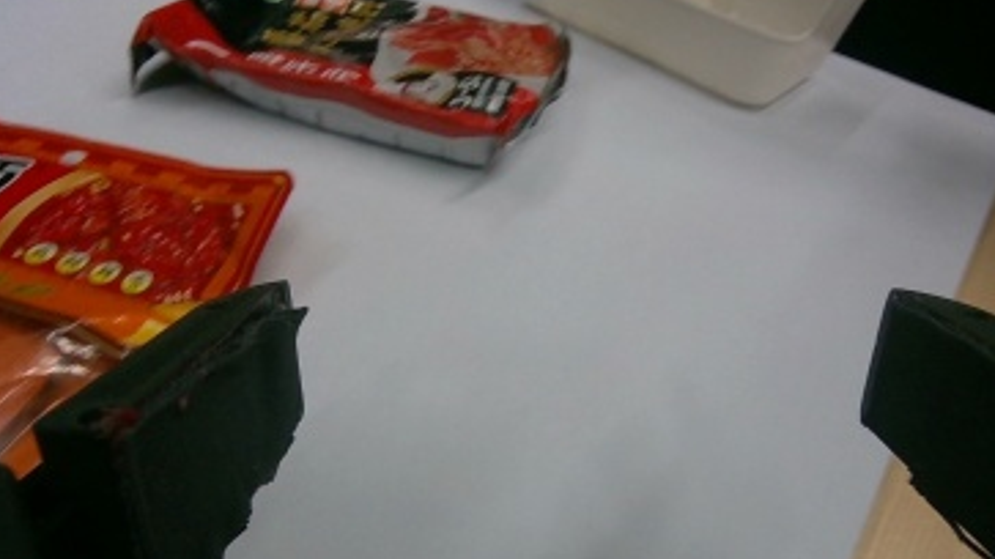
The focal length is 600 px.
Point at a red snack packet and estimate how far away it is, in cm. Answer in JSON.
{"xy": [426, 78], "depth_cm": 28.5}
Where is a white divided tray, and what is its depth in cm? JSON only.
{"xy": [746, 26], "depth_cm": 36.1}
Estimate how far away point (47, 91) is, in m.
0.277
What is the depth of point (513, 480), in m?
0.175
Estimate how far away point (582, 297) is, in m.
0.237
